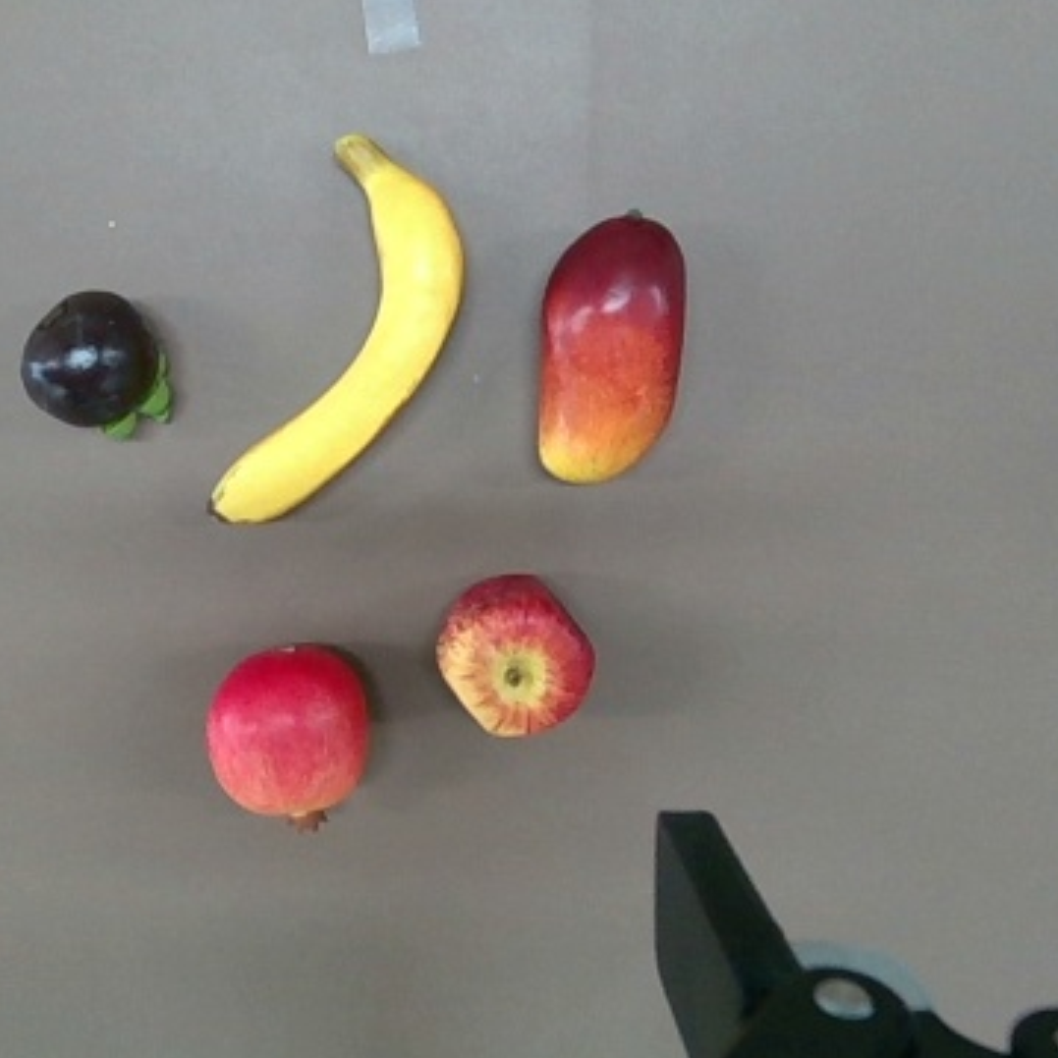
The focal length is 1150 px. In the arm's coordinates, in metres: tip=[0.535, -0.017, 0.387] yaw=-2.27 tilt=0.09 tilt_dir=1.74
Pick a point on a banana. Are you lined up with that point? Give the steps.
Banana: at (293, 464)
Going straight down, the gripper lands at: (423, 414)
Error right in the picture ~ -0.059 m
Error up in the picture ~ -0.018 m
Picture right, in the arm's axes = (cos(yaw), sin(yaw)) = (cos(-2.27), sin(-2.27)) = (-0.644, -0.765)
Picture up, in the arm's axes = (-sin(yaw), cos(yaw)) = (0.765, -0.644)
Move = error right * picture right + error up * picture up = -0.059 * (-0.644, -0.765) + (-0.018) * (0.765, -0.644) = (0.024, 0.057) m
Target = tip + move = (0.535, -0.017) + (0.024, 0.057) = (0.559, 0.040) m
Length of the move = sqrt(0.024**2 + 0.057**2) = 0.062 m
Lined up (within 0.02 m)? 0.062 >= 0.02, so no
